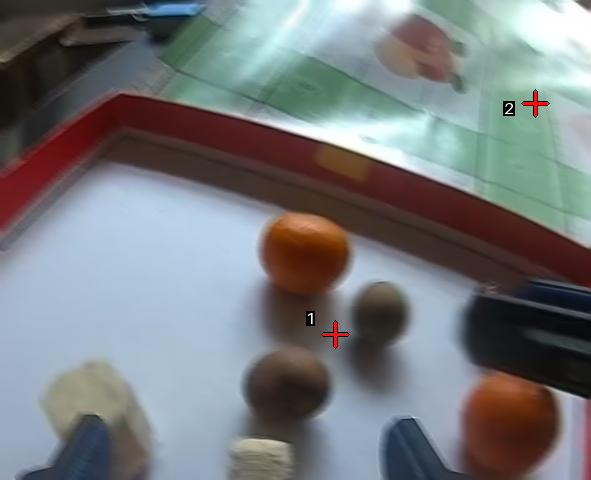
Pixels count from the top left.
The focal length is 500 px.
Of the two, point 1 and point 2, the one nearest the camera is point 1.
